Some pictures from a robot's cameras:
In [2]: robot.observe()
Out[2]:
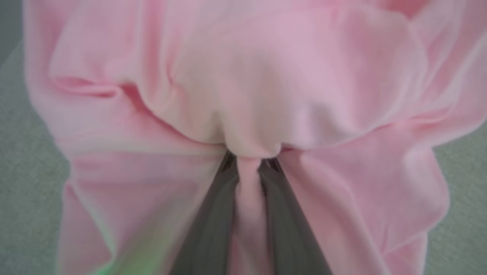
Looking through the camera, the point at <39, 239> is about 3.6 inches away.
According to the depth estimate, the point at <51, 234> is 3.5 inches from the camera.
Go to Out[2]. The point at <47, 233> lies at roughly 3.6 inches from the camera.
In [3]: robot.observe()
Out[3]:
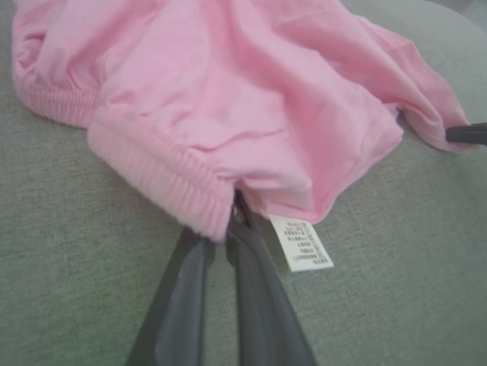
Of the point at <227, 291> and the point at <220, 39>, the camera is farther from the point at <220, 39>.
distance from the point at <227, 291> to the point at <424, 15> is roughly 18.3 inches
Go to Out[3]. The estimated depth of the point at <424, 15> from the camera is 14.4 inches.
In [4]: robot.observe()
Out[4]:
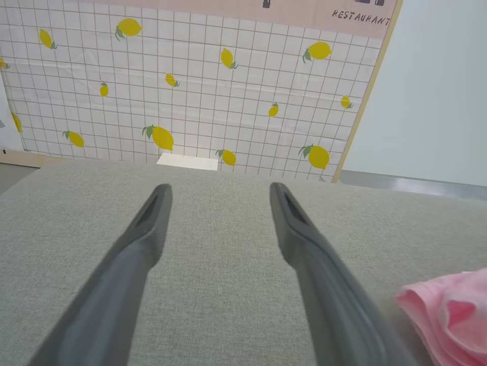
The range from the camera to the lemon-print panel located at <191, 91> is 31.8 inches.
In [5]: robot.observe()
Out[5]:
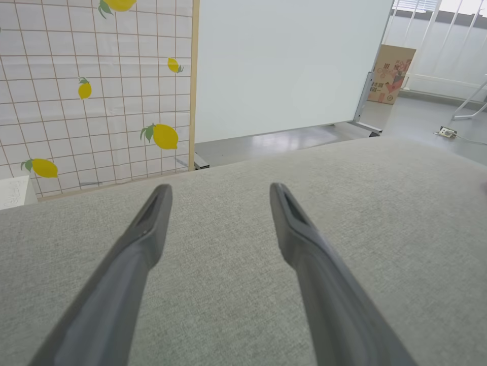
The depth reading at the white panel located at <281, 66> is 41.2 inches.
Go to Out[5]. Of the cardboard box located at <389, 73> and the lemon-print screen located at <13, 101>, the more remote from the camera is the cardboard box.
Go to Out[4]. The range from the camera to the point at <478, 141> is 44.7 inches.
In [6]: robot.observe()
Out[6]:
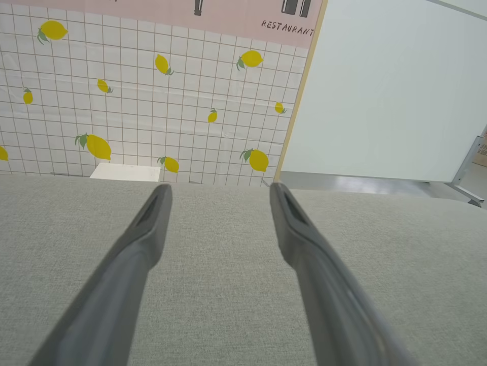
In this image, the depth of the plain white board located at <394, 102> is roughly 45.4 inches.
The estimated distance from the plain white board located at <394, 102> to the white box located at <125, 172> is 45.7 inches.
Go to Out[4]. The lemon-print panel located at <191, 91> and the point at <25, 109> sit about 24.7 inches from each other.
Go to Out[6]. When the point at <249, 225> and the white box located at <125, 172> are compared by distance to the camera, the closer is the point at <249, 225>.
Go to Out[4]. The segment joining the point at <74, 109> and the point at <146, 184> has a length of 27.4 inches.
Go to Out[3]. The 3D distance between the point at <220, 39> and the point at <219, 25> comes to 0.4 inches.
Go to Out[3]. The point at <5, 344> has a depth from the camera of 3.2 inches.
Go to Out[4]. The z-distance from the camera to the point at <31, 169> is 36.0 inches.
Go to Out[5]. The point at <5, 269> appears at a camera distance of 5.5 inches.
